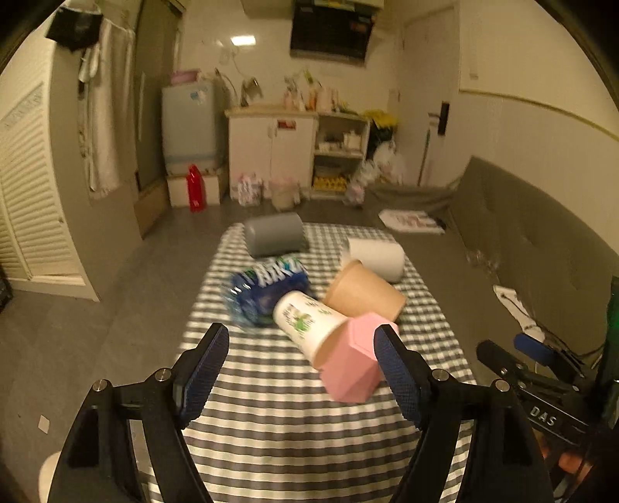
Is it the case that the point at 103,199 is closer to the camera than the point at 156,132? yes
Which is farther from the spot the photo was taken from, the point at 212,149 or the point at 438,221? That would be the point at 212,149.
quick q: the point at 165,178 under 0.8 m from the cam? no
